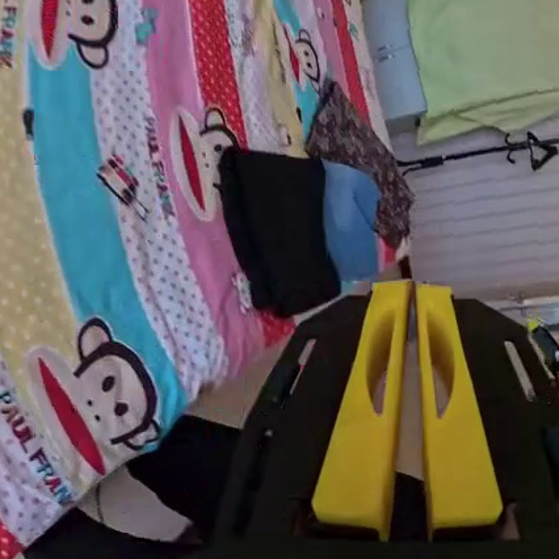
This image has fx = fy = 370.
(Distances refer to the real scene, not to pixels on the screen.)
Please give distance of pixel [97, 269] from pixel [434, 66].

83.7 inches

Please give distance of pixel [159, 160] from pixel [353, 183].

23.2 inches

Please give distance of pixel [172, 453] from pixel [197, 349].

9.3 inches

